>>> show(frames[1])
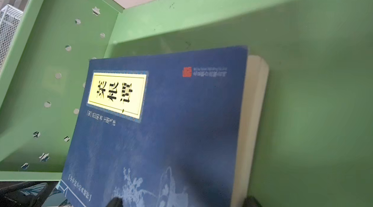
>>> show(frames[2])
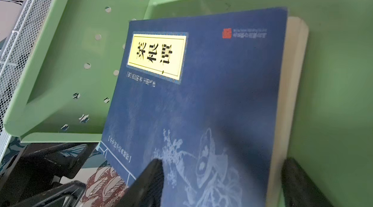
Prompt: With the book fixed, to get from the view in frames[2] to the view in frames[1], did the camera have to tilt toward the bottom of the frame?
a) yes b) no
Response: b

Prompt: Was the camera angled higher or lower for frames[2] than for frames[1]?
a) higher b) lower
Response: b

